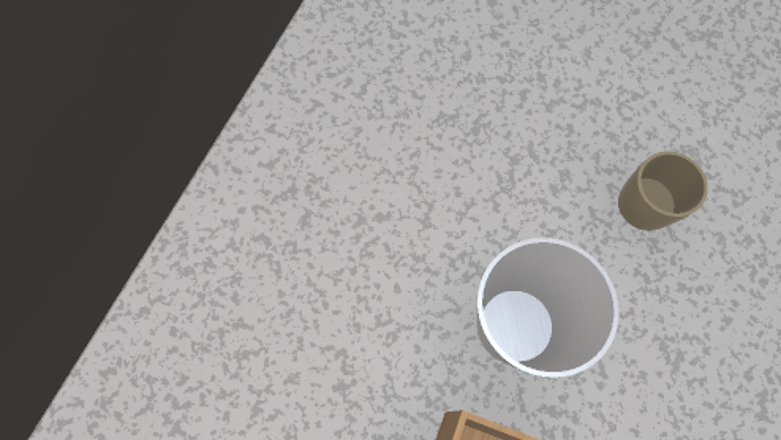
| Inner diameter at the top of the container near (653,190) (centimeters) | 3.4 |
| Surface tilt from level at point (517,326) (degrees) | 0 |
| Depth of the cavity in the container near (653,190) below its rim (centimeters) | 2.7 |
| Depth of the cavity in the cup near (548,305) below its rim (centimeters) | 5.7 |
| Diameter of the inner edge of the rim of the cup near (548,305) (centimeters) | 6.0 |
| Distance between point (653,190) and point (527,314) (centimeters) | 10.8 |
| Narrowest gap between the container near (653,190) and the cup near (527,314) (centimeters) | 6.2 |
